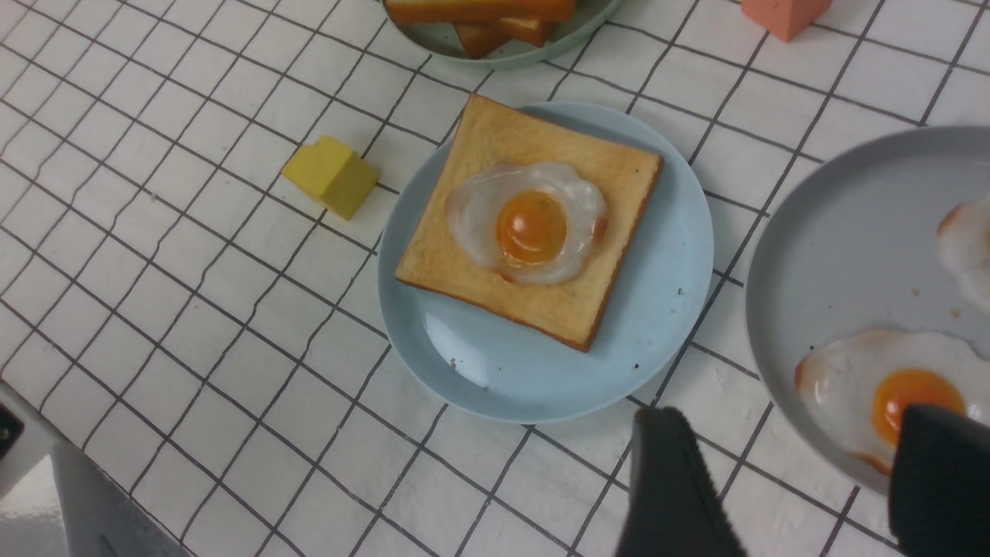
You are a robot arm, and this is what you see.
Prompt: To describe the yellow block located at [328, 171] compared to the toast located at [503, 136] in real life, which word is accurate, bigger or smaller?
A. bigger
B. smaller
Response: B. smaller

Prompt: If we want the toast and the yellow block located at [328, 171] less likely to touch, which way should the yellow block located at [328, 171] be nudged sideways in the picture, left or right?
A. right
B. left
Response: B. left

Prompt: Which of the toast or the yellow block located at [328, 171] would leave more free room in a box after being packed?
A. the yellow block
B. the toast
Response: A. the yellow block

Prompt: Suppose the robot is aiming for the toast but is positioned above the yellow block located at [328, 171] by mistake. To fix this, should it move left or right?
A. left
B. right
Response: B. right

